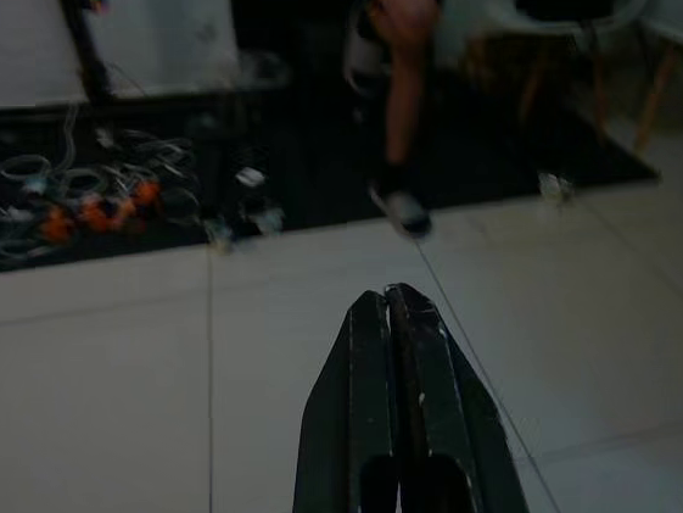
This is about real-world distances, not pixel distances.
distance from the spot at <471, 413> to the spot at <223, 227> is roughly 130.4 cm
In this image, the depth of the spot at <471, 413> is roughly 7.4 cm.
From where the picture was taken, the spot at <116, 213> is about 143.8 cm away.
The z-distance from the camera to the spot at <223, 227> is 133.1 cm.
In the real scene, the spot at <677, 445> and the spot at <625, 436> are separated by 8.9 cm, point to point.
